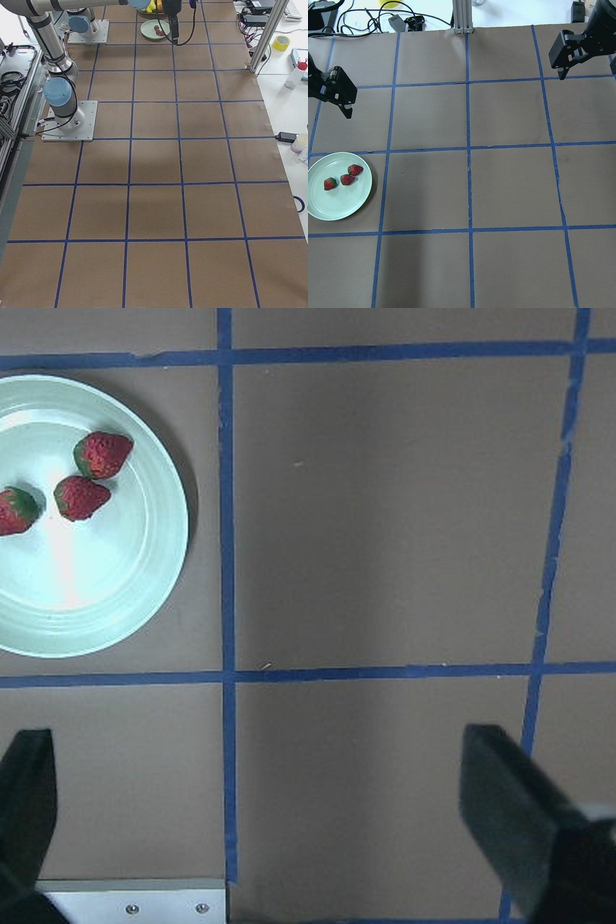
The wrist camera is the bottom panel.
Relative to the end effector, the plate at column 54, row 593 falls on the left.
